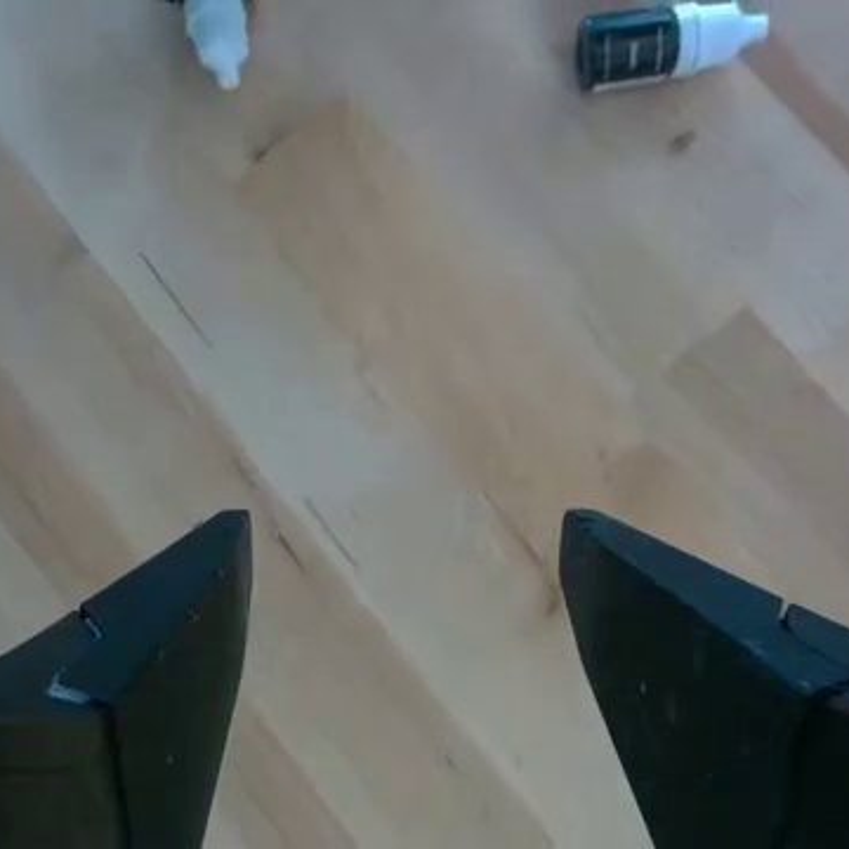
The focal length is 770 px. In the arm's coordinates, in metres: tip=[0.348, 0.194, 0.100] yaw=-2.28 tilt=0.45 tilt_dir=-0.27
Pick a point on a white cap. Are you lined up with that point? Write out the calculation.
White cap: at (722, 36)
Spot straight below the gripper: (466, 506)
Error right in the image ≈ 0.068 m
Error up in the image ≈ 0.124 m
Image right, in the arm's axes = (cos(yaw), sin(yaw)) = (cos(-2.28), sin(-2.28)) = (-0.651, -0.759)
Image up, in the arm's axes = (-sin(yaw), cos(yaw)) = (0.759, -0.651)
Move = error right × image right + error up × image up = 0.068 × (-0.651, -0.759) + 0.124 × (0.759, -0.651) = (0.050, -0.132) m
Target = tip + move = (0.348, 0.194) + (0.050, -0.132) = (0.398, 0.062) m
Distance to move = √(0.050² + (-0.132)²) = 0.141 m
Lined up (within 0.02 m)? 0.141 ≥ 0.02, so no
